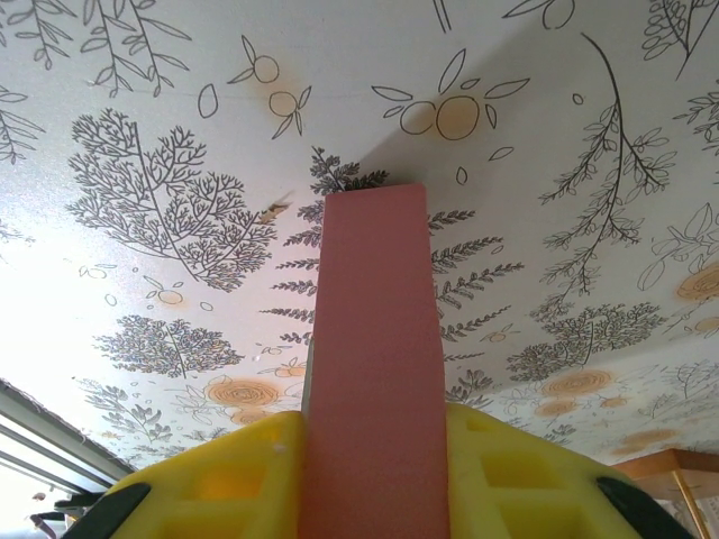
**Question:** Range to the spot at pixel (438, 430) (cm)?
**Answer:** Looks like 8.0 centimetres.

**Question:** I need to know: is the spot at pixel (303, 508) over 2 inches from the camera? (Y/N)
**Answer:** Y.

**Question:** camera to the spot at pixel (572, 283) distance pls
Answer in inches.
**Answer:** Looks like 6.8 inches.

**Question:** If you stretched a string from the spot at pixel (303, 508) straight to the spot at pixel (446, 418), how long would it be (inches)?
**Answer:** Straight line: 1.2 inches.

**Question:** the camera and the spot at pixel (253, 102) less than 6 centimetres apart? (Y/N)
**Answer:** N.

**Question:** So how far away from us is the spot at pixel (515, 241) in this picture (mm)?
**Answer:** Estimated at 151 millimetres.

